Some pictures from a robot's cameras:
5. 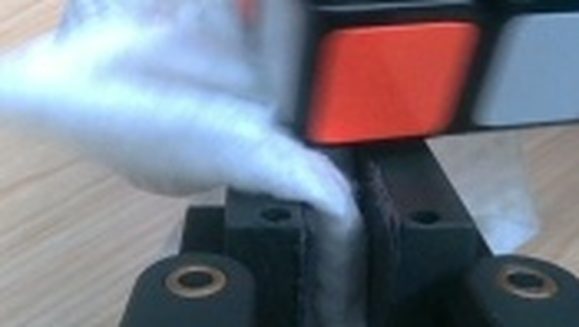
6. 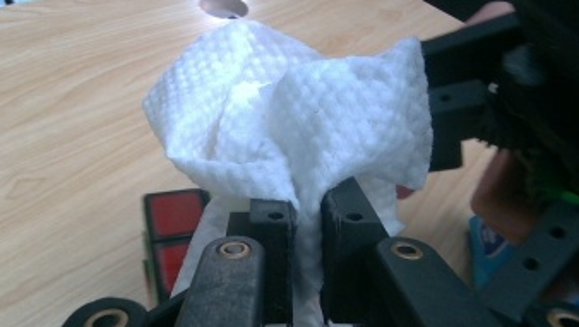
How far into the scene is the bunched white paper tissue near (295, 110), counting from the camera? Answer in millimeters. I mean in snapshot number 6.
87

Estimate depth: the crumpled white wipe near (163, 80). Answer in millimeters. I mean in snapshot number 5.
91

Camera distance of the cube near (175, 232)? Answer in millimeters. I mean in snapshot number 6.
102

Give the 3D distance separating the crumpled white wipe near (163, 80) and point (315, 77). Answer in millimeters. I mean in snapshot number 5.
28

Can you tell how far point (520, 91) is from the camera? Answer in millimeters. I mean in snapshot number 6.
109

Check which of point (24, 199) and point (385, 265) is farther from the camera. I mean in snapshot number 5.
point (24, 199)

